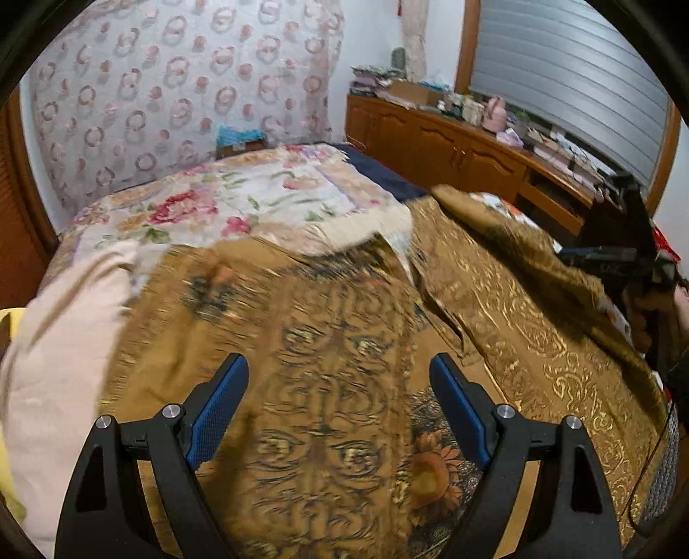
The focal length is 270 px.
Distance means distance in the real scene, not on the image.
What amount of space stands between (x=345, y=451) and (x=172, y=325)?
4.95 inches

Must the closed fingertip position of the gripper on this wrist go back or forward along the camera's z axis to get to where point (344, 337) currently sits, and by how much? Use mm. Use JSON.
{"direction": "forward", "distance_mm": 29}

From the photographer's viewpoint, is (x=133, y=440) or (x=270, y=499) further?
(x=270, y=499)

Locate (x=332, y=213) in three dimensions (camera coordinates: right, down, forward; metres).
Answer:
(-0.013, -0.209, 0.703)

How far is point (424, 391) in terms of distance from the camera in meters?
0.14

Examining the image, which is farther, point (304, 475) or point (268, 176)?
point (268, 176)

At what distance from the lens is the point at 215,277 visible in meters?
0.18

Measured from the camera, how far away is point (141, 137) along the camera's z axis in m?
1.08

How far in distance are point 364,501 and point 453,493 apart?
0.05 m

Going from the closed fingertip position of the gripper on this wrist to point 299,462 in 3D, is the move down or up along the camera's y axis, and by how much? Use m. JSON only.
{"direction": "down", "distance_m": 0.048}

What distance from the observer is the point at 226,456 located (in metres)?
0.10

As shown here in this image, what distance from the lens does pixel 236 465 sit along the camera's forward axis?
0.10m

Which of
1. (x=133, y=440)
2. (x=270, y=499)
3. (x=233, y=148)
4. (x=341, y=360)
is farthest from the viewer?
(x=233, y=148)

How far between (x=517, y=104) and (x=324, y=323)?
1.75 metres

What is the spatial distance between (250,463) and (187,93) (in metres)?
1.80

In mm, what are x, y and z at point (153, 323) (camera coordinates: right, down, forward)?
(-117, 21, 140)

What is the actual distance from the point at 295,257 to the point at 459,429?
0.16 meters

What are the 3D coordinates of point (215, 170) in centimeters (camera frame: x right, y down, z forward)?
(-48.8, -48.0, 90.5)

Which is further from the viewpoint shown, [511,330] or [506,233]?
[506,233]

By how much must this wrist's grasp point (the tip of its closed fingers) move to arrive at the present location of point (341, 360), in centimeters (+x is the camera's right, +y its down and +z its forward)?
(0.2, 0.5, 1.8)

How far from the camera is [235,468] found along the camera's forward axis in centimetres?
9.9

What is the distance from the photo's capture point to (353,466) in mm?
109

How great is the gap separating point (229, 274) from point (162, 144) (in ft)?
5.51

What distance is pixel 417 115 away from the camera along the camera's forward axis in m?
1.23

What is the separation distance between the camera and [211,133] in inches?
52.57

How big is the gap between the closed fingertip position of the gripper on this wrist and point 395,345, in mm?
45

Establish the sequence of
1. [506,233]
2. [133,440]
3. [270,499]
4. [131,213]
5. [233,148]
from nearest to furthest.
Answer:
[133,440] → [270,499] → [506,233] → [131,213] → [233,148]
